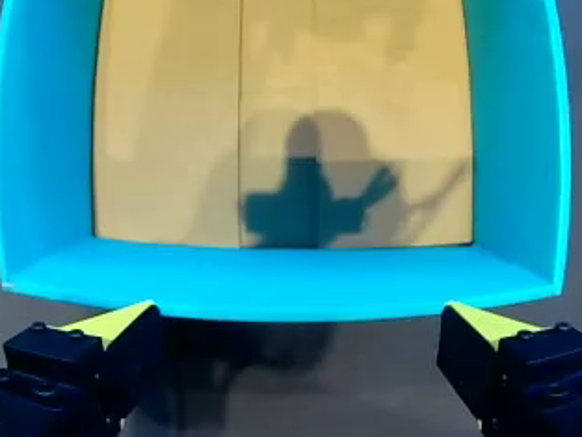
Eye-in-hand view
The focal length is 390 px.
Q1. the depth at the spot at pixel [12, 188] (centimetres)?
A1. Roughly 22.6 centimetres.

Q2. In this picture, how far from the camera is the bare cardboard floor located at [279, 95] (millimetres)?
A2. 327 millimetres or so.

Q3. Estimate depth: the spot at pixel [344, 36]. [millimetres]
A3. Somewhere near 318 millimetres.

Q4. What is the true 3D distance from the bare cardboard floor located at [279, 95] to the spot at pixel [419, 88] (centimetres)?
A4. I'd say 12.5 centimetres.

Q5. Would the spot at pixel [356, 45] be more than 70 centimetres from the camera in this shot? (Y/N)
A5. N.

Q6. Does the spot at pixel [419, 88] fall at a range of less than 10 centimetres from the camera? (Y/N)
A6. N.

